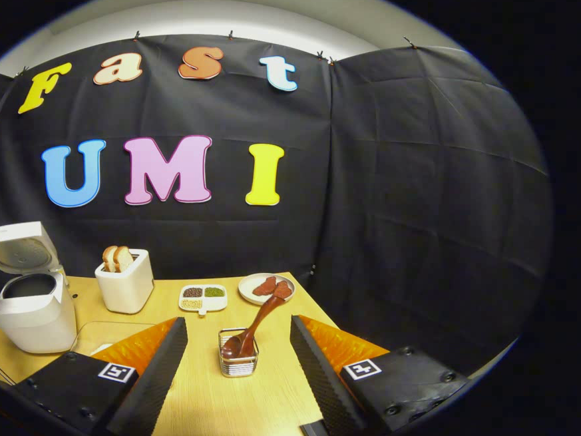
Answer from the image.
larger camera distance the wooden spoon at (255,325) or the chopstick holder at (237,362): The wooden spoon.
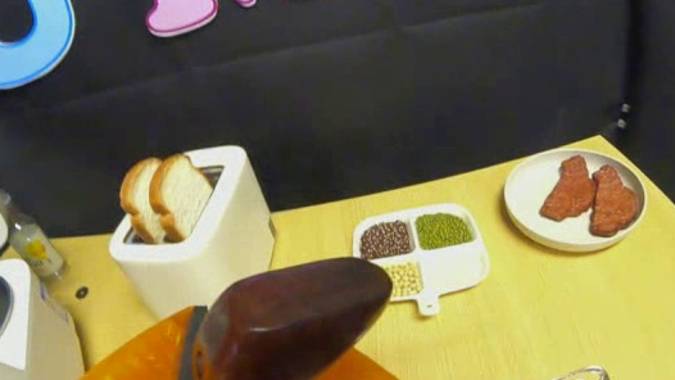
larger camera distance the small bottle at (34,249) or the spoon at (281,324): The small bottle.
